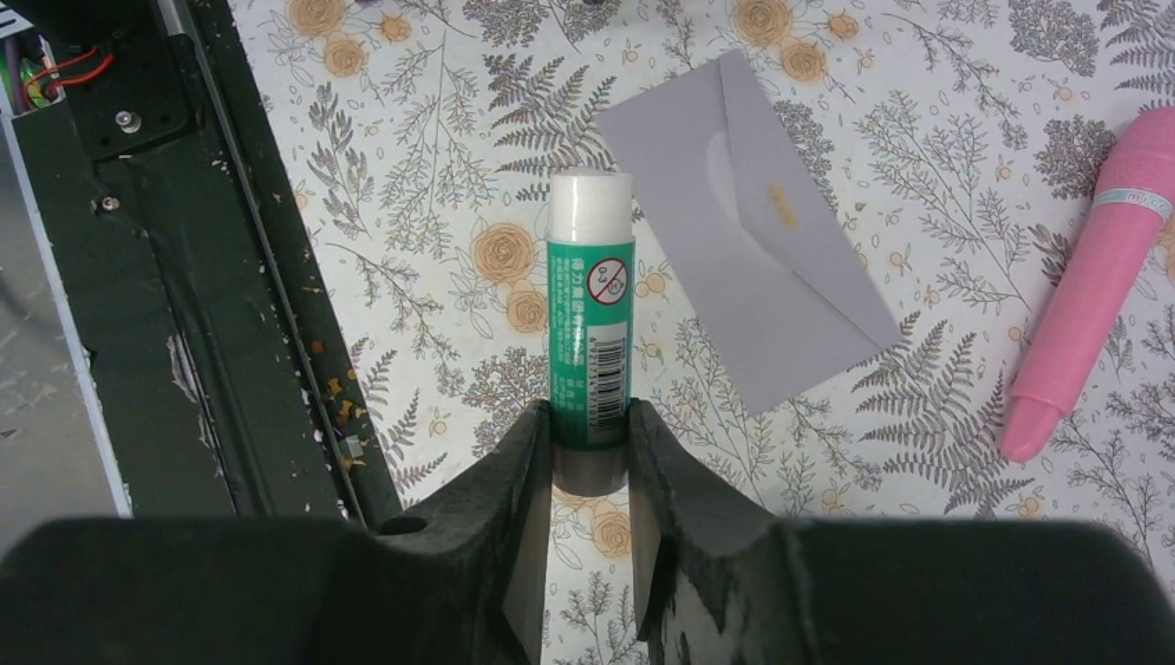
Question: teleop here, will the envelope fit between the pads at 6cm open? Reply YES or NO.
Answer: NO

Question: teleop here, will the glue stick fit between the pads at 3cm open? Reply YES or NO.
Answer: YES

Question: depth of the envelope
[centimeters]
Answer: ~38.0cm

